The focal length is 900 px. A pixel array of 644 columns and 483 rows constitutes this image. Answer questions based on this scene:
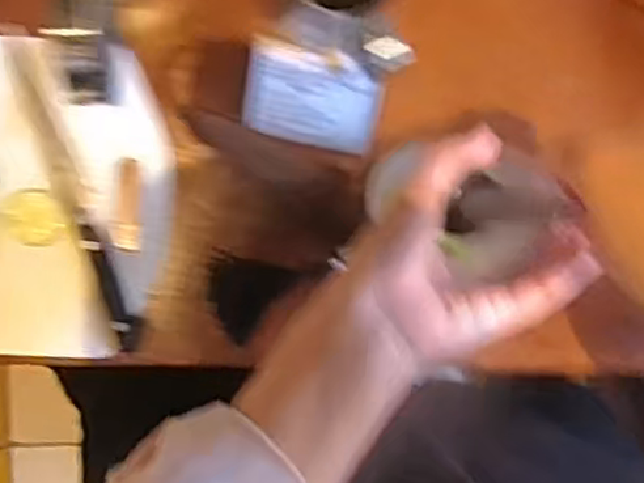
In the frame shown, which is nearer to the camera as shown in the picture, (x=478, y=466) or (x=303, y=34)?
(x=478, y=466)

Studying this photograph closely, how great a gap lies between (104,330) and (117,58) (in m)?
0.18

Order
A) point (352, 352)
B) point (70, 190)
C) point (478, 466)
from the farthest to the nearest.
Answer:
point (70, 190) > point (478, 466) > point (352, 352)

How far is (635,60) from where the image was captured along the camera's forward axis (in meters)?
0.64

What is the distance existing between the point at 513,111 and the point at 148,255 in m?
0.27

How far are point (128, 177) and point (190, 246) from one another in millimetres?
64

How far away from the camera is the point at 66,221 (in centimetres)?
60.0

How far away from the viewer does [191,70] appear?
2.018ft

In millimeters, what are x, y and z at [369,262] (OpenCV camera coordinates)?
(21, 10, 408)

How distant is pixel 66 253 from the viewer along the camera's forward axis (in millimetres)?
599

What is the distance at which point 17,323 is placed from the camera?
1.992 ft

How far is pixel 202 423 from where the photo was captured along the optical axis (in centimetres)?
37.6

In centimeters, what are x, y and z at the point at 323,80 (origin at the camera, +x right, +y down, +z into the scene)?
(0.0, -10.6, 60.6)

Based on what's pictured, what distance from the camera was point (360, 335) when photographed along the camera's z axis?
38.6 cm

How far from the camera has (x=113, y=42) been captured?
597 millimetres

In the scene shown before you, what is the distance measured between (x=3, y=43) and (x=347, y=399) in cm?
36.7

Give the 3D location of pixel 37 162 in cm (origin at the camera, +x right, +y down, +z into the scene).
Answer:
(-19.9, -5.5, 61.7)

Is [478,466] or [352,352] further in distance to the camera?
[478,466]

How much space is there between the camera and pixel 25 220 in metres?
0.59

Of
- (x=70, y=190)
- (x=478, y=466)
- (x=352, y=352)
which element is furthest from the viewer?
(x=70, y=190)

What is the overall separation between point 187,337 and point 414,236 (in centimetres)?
26.2

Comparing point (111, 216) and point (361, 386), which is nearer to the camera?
point (361, 386)

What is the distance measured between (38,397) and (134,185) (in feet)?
2.89
